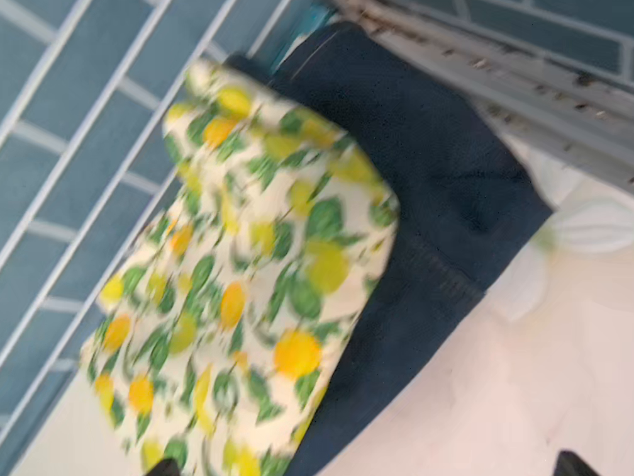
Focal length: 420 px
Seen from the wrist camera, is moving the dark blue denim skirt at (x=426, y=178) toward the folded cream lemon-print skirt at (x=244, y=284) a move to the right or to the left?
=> left
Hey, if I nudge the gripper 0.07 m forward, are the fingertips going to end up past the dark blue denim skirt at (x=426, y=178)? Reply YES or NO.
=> NO
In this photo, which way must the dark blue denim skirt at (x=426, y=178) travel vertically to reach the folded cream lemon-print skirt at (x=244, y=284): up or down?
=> down
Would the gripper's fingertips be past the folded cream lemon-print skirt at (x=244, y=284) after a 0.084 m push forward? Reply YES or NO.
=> NO
